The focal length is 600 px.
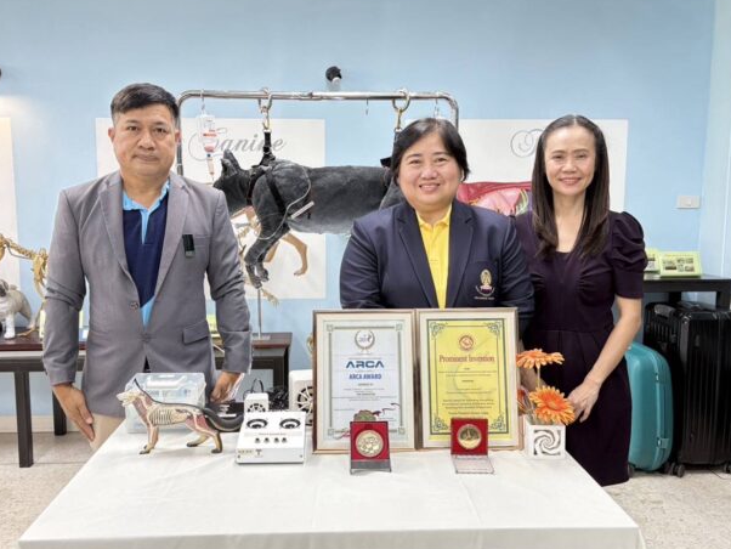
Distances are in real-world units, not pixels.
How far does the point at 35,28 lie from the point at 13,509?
253 centimetres

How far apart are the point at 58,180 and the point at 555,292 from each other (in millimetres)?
2935

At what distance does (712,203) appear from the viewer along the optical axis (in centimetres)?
355

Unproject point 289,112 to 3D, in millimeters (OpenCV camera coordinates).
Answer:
(-429, -916, 3370)

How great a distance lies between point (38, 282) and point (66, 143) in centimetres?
80

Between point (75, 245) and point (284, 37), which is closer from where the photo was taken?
point (75, 245)

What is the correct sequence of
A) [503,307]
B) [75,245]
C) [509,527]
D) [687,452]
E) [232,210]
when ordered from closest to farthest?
[509,527], [503,307], [75,245], [232,210], [687,452]

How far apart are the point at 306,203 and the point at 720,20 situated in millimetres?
2747

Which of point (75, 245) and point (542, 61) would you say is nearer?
point (75, 245)

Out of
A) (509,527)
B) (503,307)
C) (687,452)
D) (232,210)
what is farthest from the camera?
(687,452)

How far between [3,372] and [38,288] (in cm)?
50

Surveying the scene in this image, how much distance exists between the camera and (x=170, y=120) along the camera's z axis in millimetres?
1634

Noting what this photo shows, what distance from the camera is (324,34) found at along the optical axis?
336cm

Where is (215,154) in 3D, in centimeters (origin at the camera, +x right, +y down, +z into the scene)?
(-84, -67, 334)

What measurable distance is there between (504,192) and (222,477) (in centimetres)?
272

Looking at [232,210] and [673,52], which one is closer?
[232,210]

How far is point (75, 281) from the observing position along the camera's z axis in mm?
1710

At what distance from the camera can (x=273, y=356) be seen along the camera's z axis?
3.08m

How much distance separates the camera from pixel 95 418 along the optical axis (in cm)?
173

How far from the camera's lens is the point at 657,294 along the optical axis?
3.65m

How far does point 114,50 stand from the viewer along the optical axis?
3324 mm

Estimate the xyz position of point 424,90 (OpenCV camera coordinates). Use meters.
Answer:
(0.34, -1.05, 3.42)

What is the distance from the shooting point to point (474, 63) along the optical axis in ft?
11.2
